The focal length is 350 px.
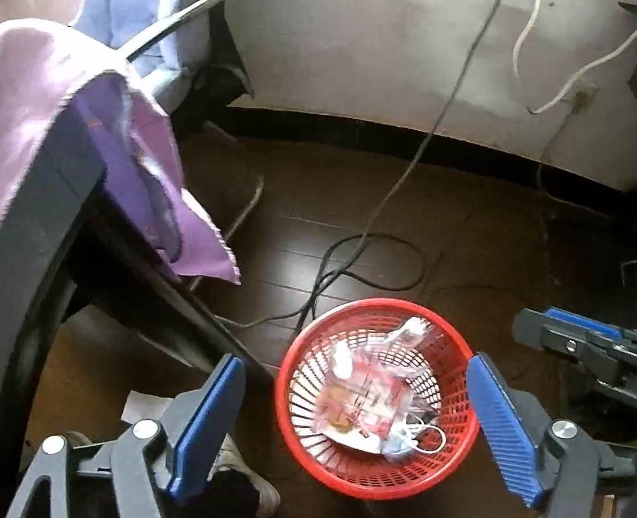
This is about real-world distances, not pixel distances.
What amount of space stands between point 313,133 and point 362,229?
1.188 ft

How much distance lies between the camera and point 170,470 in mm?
63

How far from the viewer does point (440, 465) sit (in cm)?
28.5

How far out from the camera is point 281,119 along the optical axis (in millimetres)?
1026

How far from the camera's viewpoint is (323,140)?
3.465ft

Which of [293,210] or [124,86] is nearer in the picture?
[124,86]

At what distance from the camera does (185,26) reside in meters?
0.433

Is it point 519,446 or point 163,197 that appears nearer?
point 519,446

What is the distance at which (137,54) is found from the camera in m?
0.380

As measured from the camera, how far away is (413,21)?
2.129 feet

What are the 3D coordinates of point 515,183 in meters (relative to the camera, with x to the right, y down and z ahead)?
(0.608, -0.241, 0.957)

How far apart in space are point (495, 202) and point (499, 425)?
100.2 centimetres

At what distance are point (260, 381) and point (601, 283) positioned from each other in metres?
0.956

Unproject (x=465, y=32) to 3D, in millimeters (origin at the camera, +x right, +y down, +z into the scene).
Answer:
(316, -518, 628)

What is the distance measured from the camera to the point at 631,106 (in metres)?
0.569

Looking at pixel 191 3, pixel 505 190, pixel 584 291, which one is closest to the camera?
pixel 191 3

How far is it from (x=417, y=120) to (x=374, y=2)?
0.361 metres

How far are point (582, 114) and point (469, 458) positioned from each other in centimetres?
89.7

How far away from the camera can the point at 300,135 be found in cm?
106.4

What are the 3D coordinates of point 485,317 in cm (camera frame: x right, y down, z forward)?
(40.4, 14.2, 77.9)

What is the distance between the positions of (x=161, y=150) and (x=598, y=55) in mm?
893

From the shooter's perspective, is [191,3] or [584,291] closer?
[191,3]

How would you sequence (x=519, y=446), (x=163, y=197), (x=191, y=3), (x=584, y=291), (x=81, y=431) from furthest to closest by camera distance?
1. (x=584, y=291)
2. (x=81, y=431)
3. (x=191, y=3)
4. (x=163, y=197)
5. (x=519, y=446)
